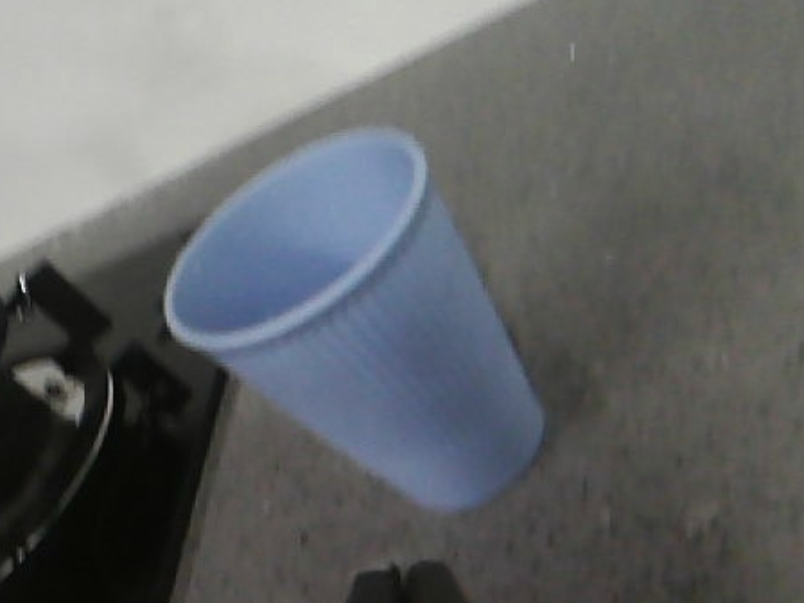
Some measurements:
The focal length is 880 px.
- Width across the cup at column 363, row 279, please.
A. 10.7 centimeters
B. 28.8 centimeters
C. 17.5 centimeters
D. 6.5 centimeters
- D
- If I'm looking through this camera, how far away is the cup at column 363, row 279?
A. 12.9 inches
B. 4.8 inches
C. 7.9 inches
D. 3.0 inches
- C
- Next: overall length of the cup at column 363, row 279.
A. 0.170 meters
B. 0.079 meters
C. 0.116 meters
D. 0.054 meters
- C
